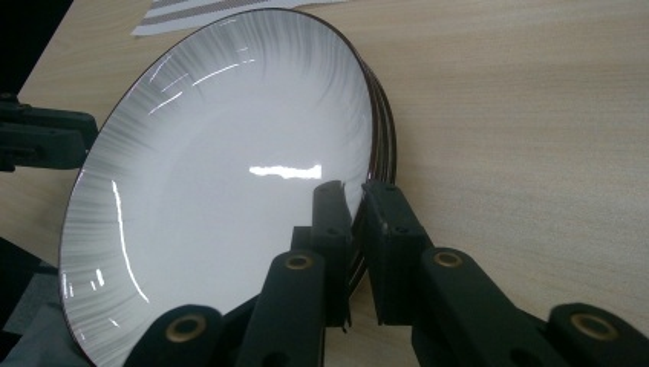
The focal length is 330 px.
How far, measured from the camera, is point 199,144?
0.208m

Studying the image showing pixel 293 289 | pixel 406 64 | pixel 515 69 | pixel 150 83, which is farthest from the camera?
pixel 150 83

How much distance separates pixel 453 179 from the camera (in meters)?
0.151

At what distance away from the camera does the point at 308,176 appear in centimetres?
16.9

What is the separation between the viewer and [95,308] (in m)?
0.172

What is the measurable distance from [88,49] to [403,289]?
487mm

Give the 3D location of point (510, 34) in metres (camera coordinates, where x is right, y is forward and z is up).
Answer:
(0.091, 0.162, 0.073)

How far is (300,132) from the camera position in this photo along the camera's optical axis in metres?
0.178

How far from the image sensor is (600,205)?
0.122 metres

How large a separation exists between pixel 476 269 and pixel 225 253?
141mm

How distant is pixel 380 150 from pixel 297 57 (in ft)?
0.312

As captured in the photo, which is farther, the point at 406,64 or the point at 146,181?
the point at 146,181

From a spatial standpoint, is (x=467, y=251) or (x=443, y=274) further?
(x=467, y=251)

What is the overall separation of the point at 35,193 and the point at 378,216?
39.2 cm

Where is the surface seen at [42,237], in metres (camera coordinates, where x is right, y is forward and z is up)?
(-0.251, 0.294, -0.048)

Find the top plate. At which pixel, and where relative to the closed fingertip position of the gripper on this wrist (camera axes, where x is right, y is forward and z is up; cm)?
(230, 153), offset (-6.4, 8.5, 2.4)

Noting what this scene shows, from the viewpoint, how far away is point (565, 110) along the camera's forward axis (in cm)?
13.9

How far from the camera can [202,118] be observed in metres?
0.210
